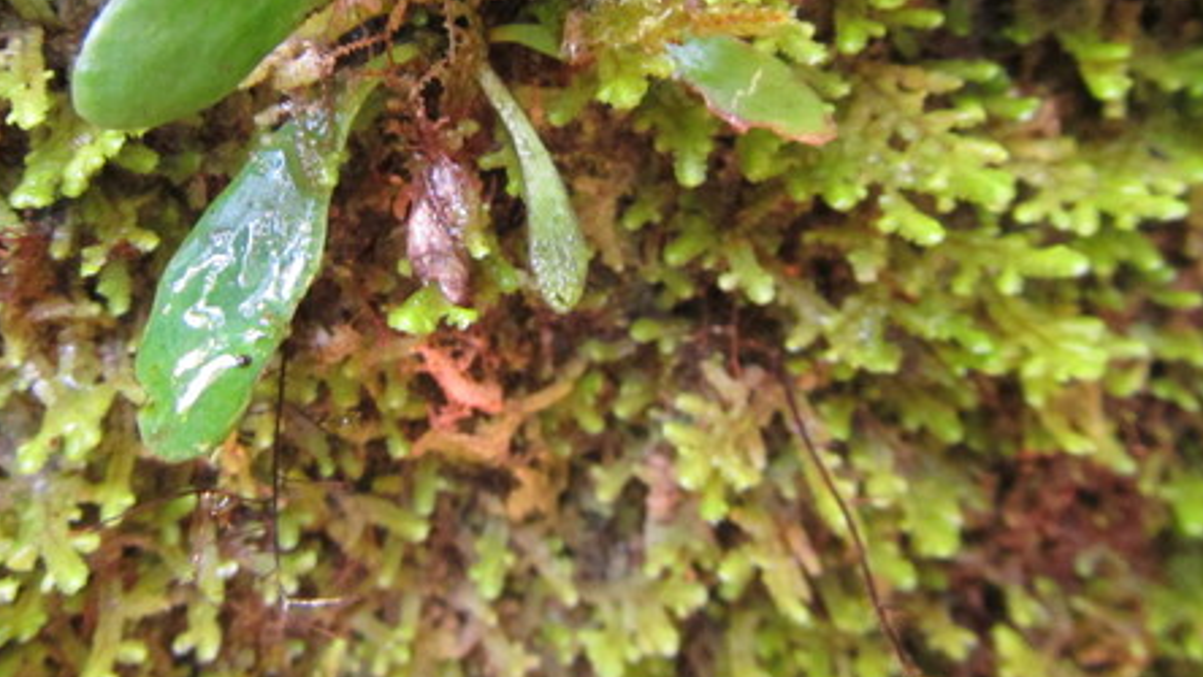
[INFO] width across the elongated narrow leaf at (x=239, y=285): 0.9cm
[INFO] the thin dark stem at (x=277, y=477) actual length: 2.0cm
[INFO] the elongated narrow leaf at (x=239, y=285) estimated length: 2.9cm
